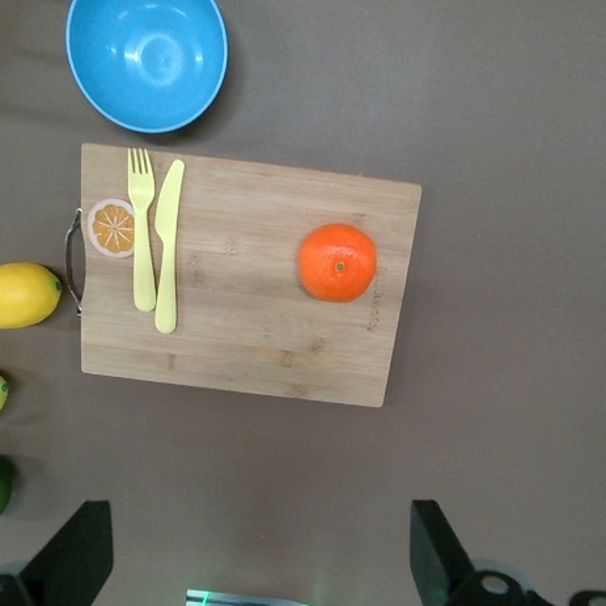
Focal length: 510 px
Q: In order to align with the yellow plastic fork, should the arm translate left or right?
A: left
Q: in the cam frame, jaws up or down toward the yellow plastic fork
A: up
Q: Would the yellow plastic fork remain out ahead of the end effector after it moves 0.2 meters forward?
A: yep
